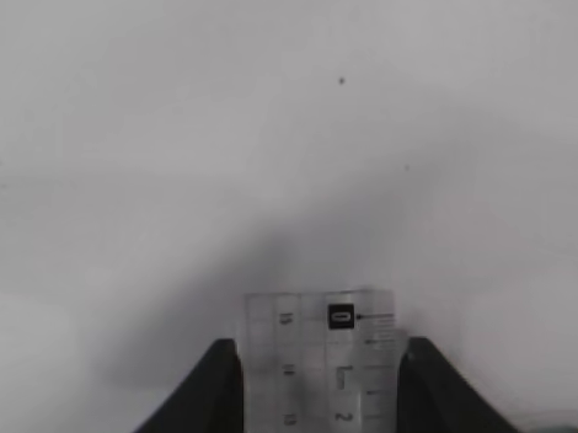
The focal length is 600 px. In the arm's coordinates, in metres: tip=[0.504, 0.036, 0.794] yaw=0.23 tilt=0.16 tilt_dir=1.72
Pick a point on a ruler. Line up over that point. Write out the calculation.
Ruler: pixel (322, 413)
Where the gripper would land: (318, 353)
Error right in the image ~ 0.001 m
Error up in the image ~ -0.013 m
Image right, in the arm's axes = (cos(yaw), sin(yaw)) = (cos(0.23), sin(0.23)) = (0.974, 0.228)
Image up, in the arm's axes = (-sin(yaw), cos(yaw)) = (-0.228, 0.974)
Move = error right * image right + error up * image up = 0.001 * (0.974, 0.228) + (-0.013) * (-0.228, 0.974) = (0.004, -0.012) m
Goal = tip + move = (0.504, 0.036) + (0.004, -0.012) = (0.508, 0.024) m
Distance to move = sqrt(0.004**2 + (-0.012)**2) = 0.013 m
Lined up already (within 0.02 m)? 0.013 < 0.02, so yes
